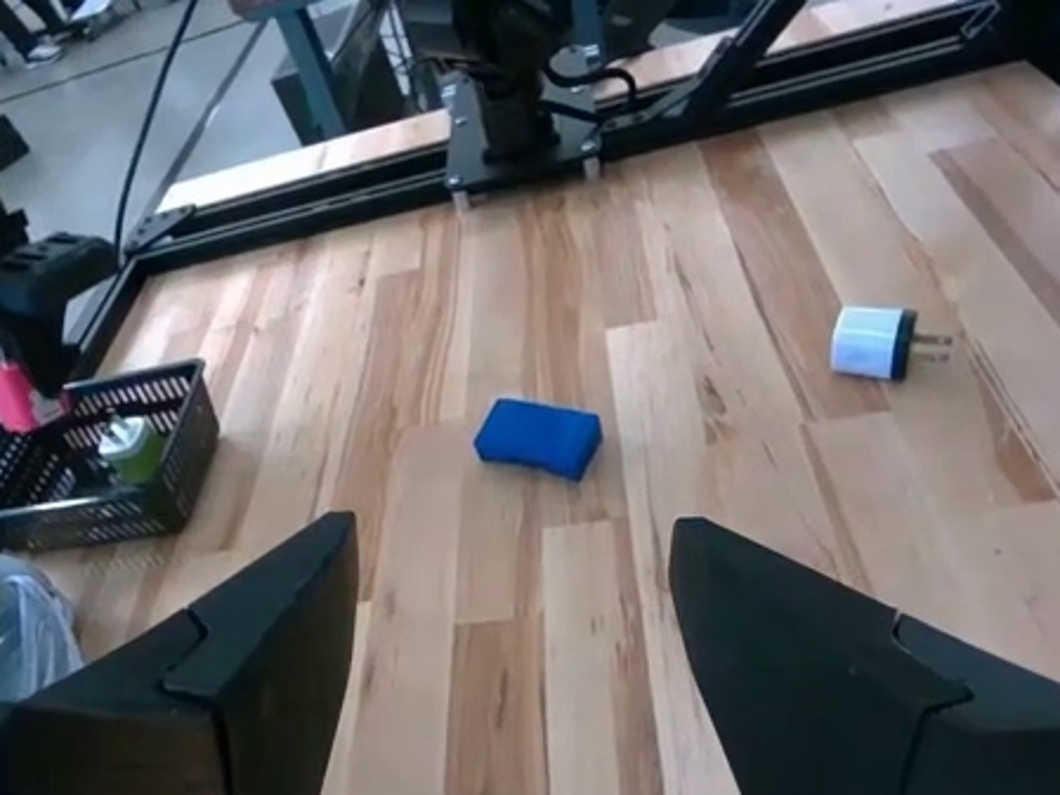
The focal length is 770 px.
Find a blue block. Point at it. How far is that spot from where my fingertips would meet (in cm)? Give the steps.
Where the fingertips would meet: pixel (521, 564), depth ≈ 11.0 cm
Blue block: pixel (544, 437), depth ≈ 40.5 cm
Forward = object depth − fingertip depth = 40.5 − 11.0 = 29.5 cm
Right of the fingertips ≈ 3.9 cm
Down from the fingertips ≈ -1.6 cm
Total distance = √(forward² + right² + down²) = √(29.5² + 3.9² + (-1.6)²) = 29.8 cm
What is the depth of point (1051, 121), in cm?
47.8
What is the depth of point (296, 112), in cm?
205.2
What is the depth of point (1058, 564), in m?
0.299
